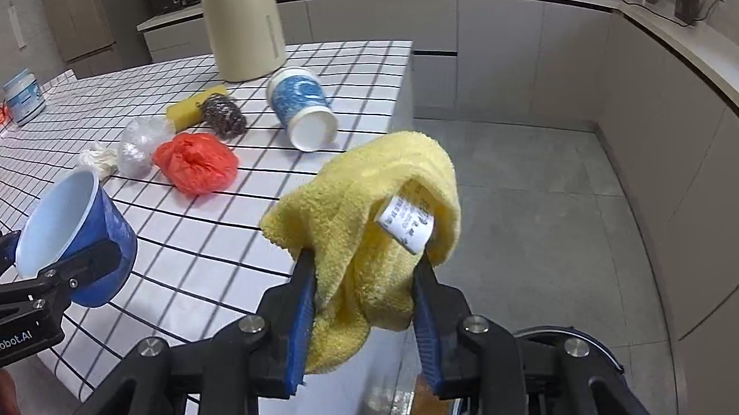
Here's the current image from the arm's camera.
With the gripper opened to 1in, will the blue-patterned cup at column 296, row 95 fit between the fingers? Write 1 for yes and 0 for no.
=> 0
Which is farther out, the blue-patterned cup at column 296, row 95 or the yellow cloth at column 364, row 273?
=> blue-patterned cup
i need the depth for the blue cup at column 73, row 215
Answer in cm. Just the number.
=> 16.5
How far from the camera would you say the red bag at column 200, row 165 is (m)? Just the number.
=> 0.315
